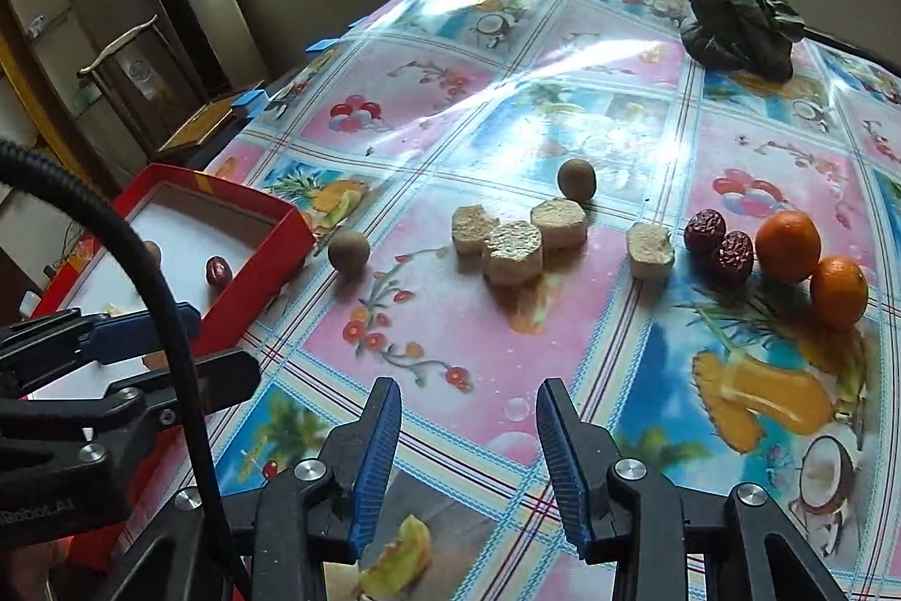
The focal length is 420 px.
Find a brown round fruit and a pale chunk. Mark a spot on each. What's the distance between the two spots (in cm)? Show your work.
Brown round fruit: pixel (348, 249), depth: about 21.0 cm
Pale chunk: pixel (509, 258), depth: about 18.1 cm
Difference in the image plane: about 8.0 cm
Depth difference = 21.0 - 18.1 = 2.9 cm
Total distance = sqrt(difference in the image plane^2 + depth difference^2) = sqrt(8.0^2 + 2.9^2) = 8.5 cm
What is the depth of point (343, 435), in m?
0.09
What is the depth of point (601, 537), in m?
0.06
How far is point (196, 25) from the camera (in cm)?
123.8
